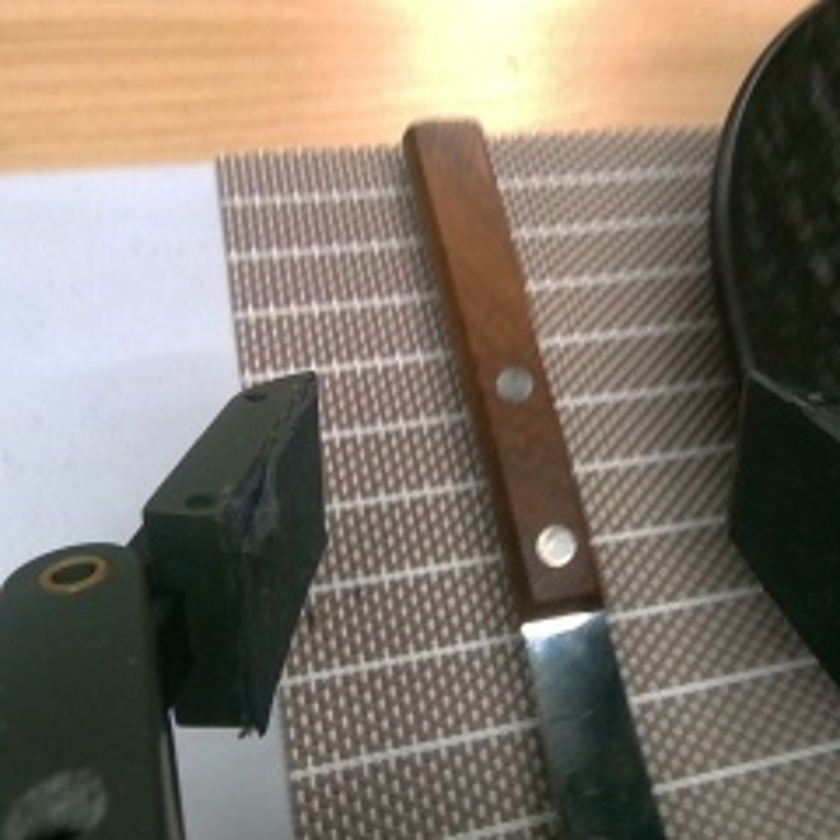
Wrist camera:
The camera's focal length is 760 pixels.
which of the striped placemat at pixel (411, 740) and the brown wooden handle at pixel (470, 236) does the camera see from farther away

the brown wooden handle

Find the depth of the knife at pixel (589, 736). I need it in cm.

10.8 centimeters

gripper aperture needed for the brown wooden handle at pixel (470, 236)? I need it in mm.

13 millimeters

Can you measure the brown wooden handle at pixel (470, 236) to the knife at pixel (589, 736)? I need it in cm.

8.5 centimeters

